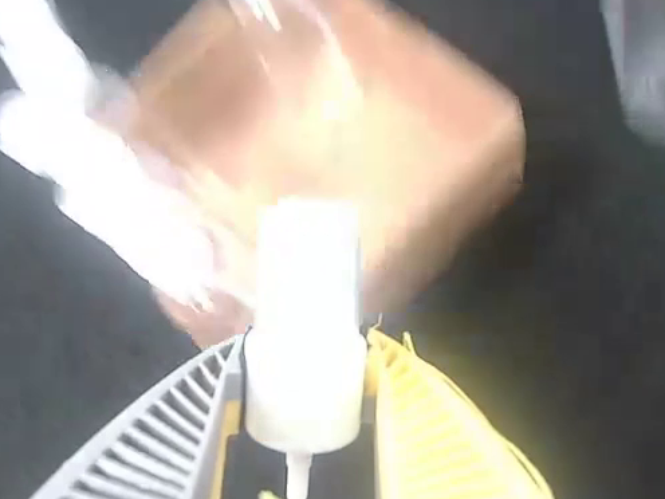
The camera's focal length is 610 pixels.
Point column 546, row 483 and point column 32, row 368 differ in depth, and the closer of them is point column 546, row 483.
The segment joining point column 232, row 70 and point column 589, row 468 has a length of 267 mm.
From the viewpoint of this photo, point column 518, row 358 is 270 mm away.
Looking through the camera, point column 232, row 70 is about 346 mm away.
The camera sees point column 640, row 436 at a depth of 246 mm.
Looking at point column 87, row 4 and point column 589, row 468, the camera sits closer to point column 589, row 468.
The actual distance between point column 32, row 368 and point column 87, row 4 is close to 276 mm.
